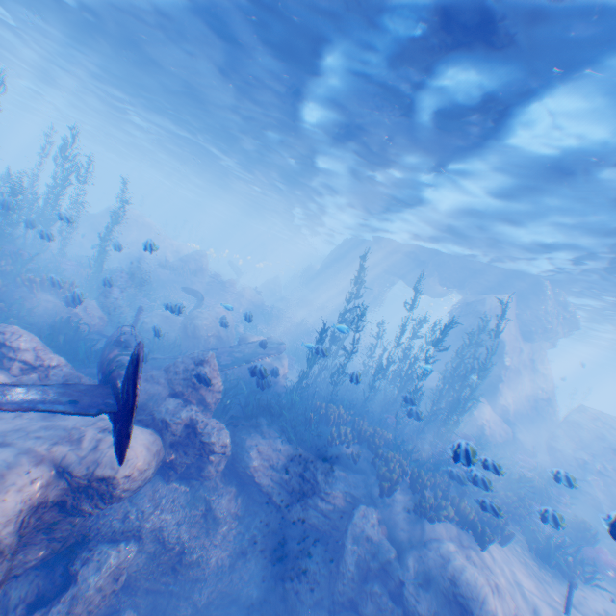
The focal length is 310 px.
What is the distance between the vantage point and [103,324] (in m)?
14.1

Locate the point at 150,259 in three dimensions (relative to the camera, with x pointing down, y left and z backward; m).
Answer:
(-4.87, 15.77, -30.86)

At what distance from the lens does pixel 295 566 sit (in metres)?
9.59

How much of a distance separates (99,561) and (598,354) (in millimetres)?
59789

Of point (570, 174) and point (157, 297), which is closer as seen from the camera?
point (570, 174)

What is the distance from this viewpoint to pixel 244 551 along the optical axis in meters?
9.57

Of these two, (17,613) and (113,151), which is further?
(113,151)

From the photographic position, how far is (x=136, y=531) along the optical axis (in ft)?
25.6

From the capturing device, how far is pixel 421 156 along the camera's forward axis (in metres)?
13.5

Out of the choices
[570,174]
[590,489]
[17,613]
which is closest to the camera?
[17,613]

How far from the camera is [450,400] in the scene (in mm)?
16391

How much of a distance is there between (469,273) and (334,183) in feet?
43.4

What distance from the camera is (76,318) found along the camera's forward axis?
1294 cm

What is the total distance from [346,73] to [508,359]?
18.3 m

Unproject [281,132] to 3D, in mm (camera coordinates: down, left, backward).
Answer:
(-9677, 1458, -16969)

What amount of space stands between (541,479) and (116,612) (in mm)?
17917

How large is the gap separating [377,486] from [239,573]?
502 cm

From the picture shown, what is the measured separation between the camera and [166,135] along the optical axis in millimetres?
27062

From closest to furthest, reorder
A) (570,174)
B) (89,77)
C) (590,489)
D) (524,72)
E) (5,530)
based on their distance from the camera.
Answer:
1. (5,530)
2. (524,72)
3. (570,174)
4. (590,489)
5. (89,77)

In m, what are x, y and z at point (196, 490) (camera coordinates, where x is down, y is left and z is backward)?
(5.40, 3.29, -9.12)

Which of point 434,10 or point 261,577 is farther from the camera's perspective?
point 261,577

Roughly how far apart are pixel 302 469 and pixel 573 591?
9629mm

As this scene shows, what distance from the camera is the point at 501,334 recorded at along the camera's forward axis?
20312 millimetres
